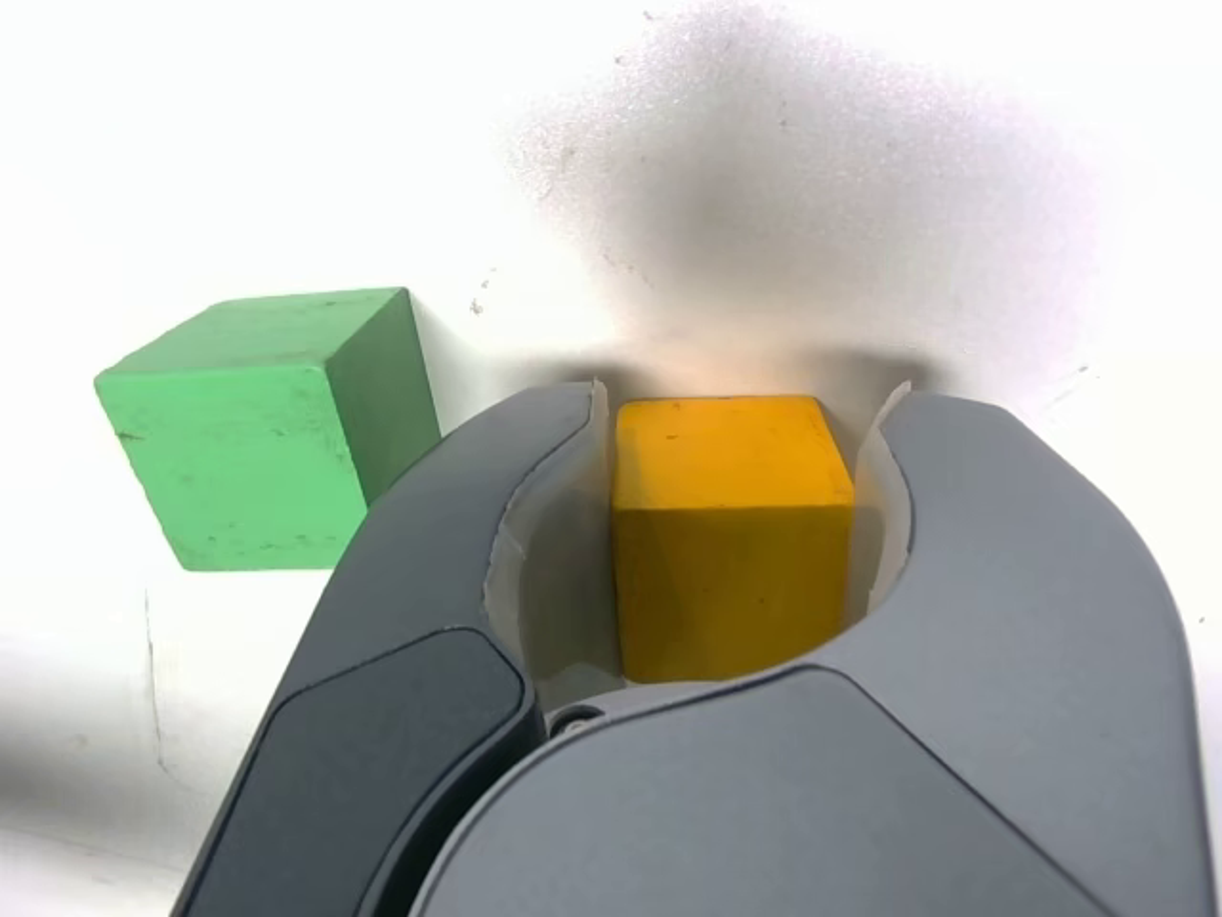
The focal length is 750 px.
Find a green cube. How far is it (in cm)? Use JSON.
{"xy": [264, 419], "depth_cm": 11.9}
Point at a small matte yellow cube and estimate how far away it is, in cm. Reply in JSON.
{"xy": [732, 501], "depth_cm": 11.8}
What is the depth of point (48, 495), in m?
0.182
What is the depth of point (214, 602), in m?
0.195
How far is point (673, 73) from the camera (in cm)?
12.3
